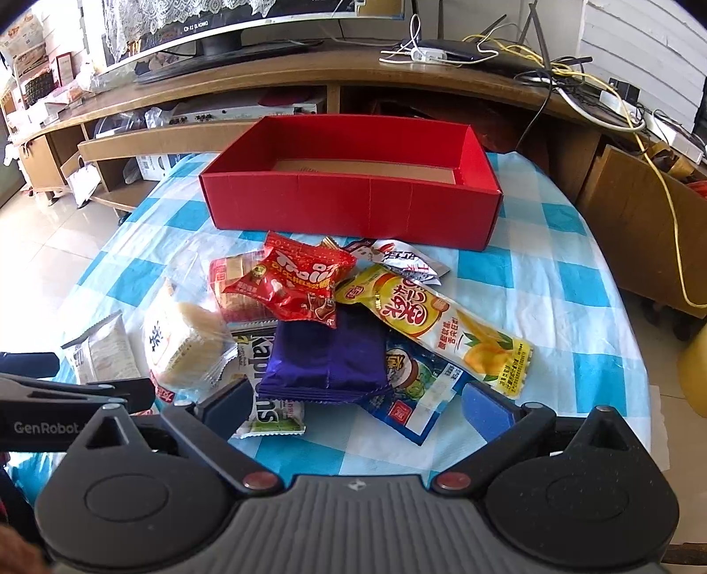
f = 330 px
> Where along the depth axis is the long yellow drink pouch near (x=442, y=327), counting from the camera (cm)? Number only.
22.8
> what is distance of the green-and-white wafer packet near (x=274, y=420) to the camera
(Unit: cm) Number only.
19.3
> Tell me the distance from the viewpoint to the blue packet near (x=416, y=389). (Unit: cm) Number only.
20.6
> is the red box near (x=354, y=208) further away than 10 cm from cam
yes
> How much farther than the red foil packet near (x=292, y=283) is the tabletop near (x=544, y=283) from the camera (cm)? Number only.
6.4
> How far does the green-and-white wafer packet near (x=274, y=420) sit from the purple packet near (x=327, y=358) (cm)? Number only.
5.3
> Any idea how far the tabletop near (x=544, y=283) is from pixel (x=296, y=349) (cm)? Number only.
23.8
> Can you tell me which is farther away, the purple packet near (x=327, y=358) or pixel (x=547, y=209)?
pixel (x=547, y=209)
